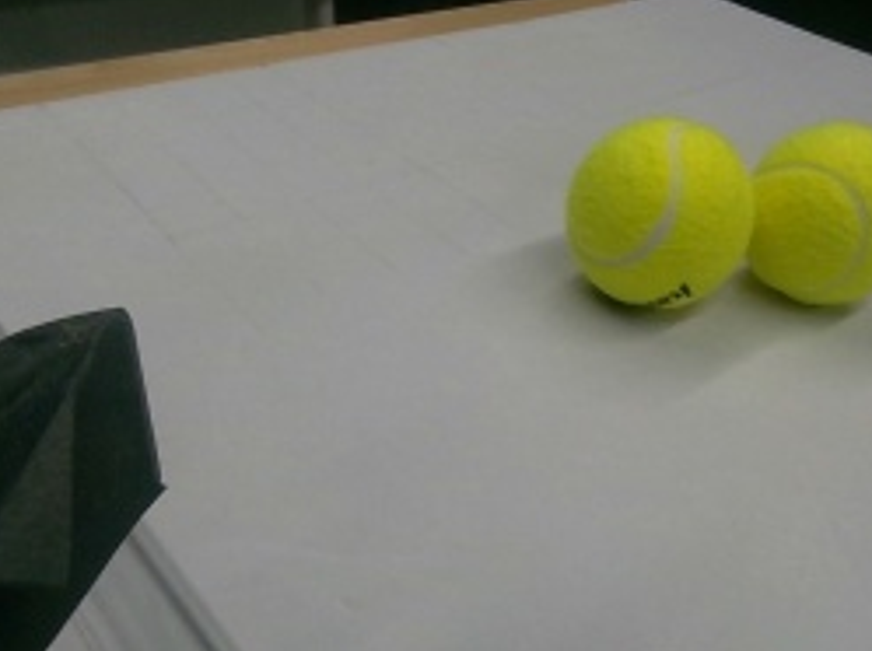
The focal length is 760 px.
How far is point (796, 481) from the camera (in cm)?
22.8
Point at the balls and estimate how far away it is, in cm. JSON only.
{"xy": [660, 211], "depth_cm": 24.5}
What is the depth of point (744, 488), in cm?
22.4
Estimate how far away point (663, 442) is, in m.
0.23
